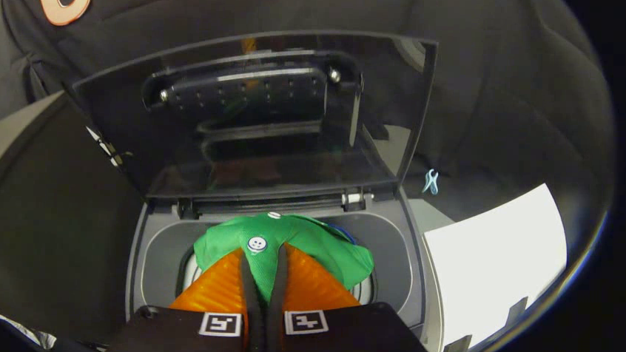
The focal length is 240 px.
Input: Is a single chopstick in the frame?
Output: No
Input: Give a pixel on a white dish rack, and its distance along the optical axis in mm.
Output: Not in the image
